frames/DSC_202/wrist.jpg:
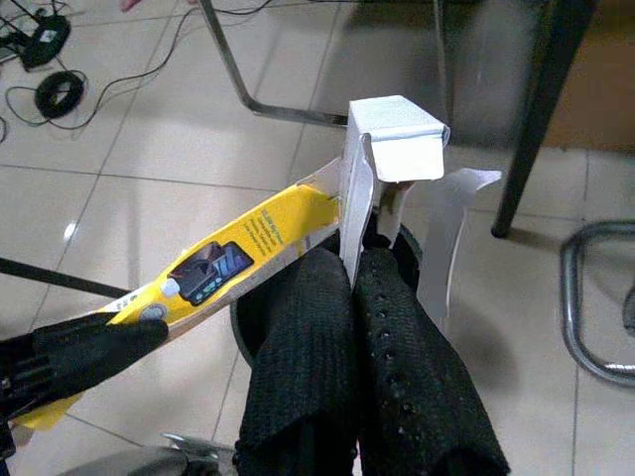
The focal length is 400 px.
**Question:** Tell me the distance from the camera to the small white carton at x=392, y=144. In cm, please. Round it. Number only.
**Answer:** 8

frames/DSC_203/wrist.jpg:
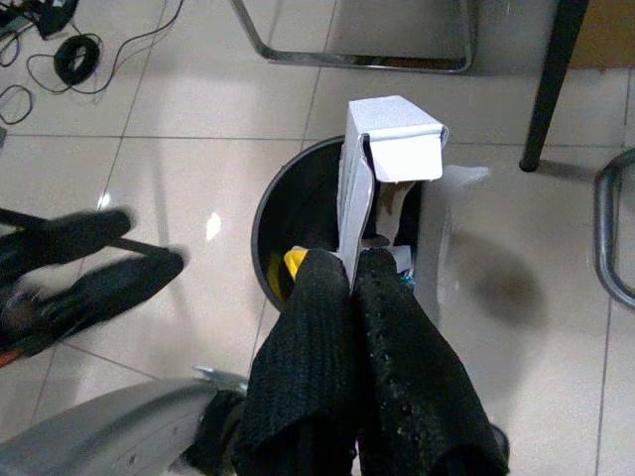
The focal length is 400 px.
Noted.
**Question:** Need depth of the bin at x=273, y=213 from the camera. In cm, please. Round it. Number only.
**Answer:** 54

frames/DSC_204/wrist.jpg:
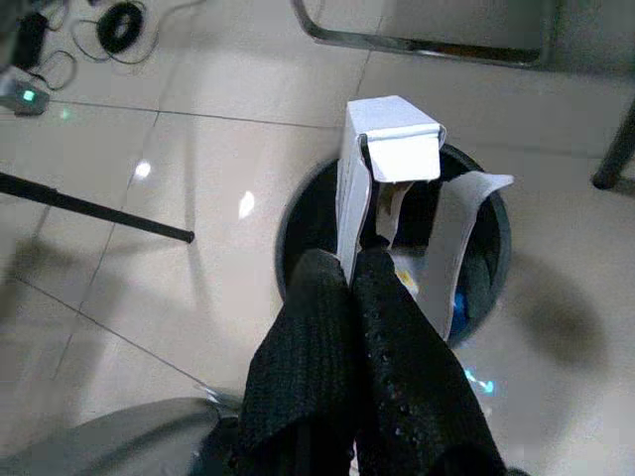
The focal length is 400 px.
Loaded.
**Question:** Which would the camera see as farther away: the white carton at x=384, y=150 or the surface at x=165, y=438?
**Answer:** surface at x=165, y=438

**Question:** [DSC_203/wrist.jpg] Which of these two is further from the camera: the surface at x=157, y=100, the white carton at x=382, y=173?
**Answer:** surface at x=157, y=100

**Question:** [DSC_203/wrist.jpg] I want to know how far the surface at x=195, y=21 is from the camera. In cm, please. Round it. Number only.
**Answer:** 102

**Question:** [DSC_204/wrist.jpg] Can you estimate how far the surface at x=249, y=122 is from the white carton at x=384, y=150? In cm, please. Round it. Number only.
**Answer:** 83

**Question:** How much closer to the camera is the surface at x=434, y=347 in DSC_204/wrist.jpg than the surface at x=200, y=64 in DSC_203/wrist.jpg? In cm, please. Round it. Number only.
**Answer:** 92

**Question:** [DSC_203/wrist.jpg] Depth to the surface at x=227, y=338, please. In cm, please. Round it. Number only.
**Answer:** 78

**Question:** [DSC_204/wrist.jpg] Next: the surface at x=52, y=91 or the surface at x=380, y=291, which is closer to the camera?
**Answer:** surface at x=380, y=291

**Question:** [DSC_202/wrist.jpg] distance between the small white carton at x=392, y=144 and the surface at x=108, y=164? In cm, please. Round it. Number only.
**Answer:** 111

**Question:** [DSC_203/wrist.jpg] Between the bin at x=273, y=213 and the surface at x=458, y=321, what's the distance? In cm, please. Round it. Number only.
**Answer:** 35

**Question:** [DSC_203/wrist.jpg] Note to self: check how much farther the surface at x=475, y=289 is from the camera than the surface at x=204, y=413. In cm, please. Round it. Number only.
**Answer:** 28

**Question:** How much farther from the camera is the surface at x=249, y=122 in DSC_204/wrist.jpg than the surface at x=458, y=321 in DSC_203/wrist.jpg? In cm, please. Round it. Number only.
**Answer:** 22

